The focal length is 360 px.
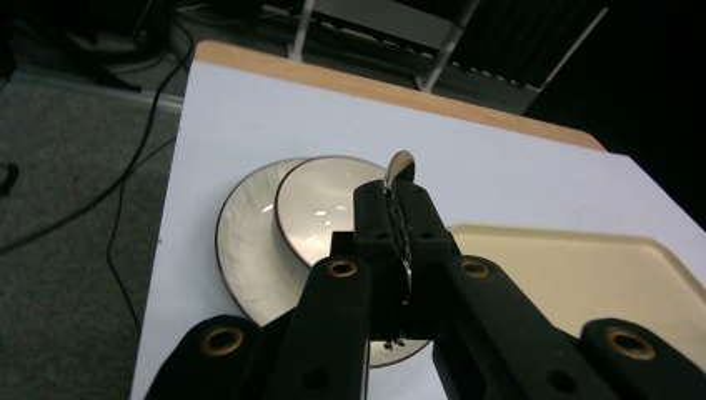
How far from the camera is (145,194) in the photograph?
1.035 metres

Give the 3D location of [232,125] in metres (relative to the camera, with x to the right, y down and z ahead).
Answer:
(-0.121, -0.075, 0.361)

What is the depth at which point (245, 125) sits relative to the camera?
1.208 ft

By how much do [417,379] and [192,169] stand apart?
244mm

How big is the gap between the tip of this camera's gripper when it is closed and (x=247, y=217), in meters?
0.184

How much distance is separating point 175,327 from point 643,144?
1.350 m

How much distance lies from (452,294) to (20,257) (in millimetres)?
1079

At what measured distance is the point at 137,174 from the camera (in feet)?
3.508

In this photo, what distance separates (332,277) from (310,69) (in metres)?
0.507

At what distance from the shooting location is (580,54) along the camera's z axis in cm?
138.6

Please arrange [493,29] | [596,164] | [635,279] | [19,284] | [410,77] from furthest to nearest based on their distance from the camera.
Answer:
[493,29] > [410,77] > [19,284] > [596,164] > [635,279]

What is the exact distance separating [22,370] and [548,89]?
1843mm

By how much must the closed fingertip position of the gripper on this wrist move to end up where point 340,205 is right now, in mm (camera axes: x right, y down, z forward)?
(-19, -3, 160)

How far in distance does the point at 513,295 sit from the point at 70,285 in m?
1.017

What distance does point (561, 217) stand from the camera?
471mm

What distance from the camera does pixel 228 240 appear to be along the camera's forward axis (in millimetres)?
252

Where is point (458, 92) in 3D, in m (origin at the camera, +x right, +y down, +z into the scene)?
(0.641, -0.655, 2.191)

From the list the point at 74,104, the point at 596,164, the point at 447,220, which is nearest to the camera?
the point at 447,220

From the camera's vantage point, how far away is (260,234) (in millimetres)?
277

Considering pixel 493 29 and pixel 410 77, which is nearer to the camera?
pixel 410 77

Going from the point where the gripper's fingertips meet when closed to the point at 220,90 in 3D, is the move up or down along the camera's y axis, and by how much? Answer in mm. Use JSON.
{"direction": "up", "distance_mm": 127}

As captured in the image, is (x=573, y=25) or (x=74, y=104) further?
(x=573, y=25)

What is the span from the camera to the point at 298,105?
0.425 m

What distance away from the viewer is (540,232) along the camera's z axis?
41.3 cm

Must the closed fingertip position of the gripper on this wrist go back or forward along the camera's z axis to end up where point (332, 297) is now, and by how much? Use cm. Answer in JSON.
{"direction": "back", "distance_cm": 4.8}

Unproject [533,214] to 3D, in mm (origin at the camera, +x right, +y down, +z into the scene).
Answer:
(227, 17, 453)

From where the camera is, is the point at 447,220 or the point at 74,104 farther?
the point at 74,104
